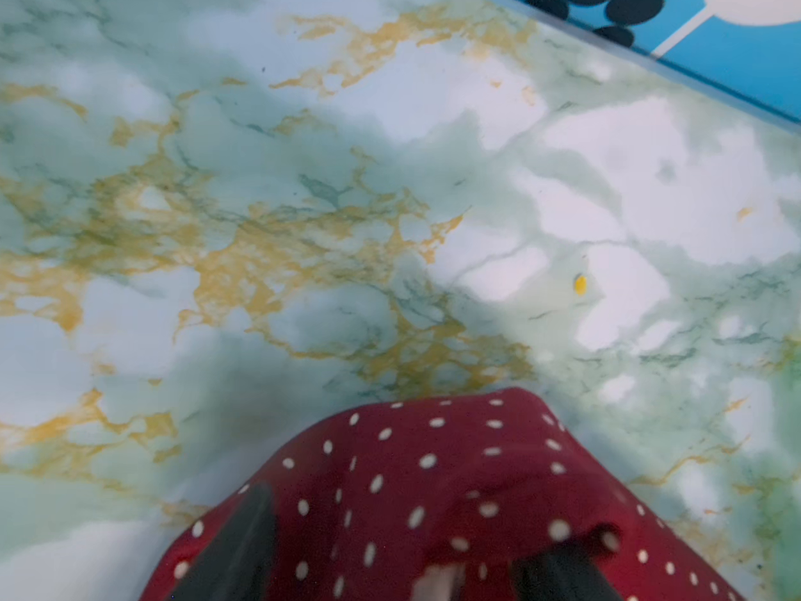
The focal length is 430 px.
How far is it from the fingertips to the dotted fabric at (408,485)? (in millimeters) 16 millimeters
